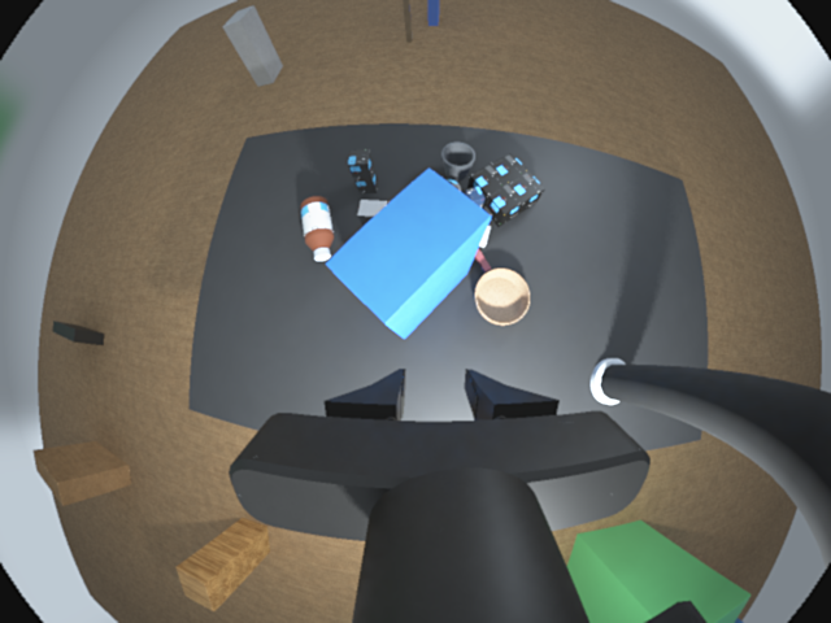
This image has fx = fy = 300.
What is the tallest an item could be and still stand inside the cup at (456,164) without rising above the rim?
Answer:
5.5 cm.
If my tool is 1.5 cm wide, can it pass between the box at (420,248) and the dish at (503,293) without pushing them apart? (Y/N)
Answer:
Y.
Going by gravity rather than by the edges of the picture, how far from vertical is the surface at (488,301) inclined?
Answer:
90 deg.
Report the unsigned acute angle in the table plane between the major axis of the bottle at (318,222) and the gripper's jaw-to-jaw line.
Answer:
74 deg.
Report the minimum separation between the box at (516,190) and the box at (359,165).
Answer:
18.4 cm.
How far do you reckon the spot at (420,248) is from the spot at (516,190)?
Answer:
31.4 cm.
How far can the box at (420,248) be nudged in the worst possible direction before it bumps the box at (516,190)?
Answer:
11.6 cm.
